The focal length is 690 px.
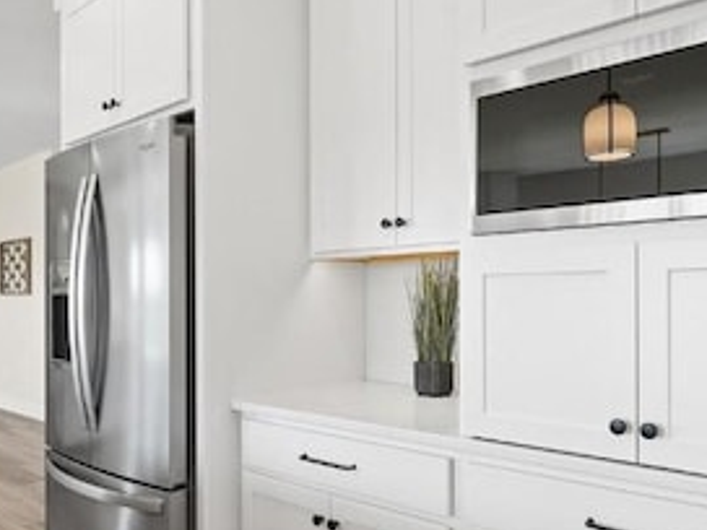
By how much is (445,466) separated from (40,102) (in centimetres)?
468

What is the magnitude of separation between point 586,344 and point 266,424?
3.50 ft

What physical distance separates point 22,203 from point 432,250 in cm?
644

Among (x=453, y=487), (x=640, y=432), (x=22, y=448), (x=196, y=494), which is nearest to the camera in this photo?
(x=640, y=432)

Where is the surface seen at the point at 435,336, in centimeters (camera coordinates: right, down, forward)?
(27, 24, 226)

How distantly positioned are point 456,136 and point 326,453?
38.4 inches

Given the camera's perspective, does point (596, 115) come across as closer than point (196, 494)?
Yes

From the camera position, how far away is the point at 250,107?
2.25m

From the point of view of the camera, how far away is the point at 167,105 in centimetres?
223

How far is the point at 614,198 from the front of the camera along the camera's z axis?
142 centimetres

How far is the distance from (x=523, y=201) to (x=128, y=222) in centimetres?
127

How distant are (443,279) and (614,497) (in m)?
1.06

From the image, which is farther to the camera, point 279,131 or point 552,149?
point 279,131

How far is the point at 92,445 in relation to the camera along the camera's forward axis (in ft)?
7.70

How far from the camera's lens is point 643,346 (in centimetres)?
135

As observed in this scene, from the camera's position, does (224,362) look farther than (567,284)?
Yes

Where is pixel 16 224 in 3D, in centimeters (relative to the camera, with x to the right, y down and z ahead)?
(-351, -40, 741)

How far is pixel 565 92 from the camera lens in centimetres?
152

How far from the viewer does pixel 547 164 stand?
154 cm

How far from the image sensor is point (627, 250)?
1.38 meters

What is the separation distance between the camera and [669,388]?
1305 mm

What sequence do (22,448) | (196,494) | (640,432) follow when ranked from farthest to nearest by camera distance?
(22,448), (196,494), (640,432)

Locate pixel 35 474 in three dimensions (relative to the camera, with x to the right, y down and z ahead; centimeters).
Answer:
(-213, 142, 469)
